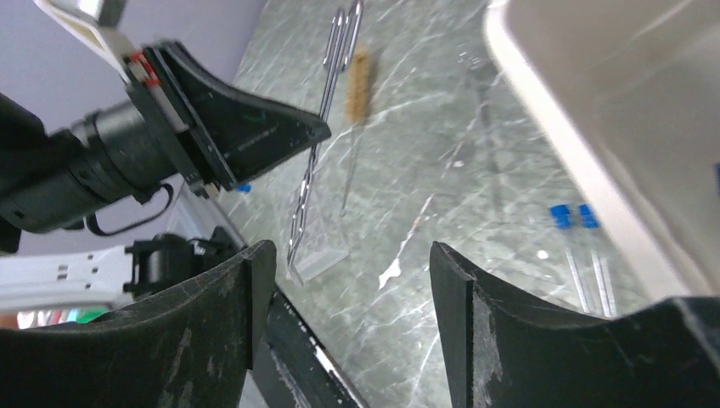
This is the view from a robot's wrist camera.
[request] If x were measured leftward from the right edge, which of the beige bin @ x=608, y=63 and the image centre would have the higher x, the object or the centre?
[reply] The centre.
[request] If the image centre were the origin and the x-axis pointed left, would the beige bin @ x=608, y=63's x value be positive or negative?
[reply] Negative.
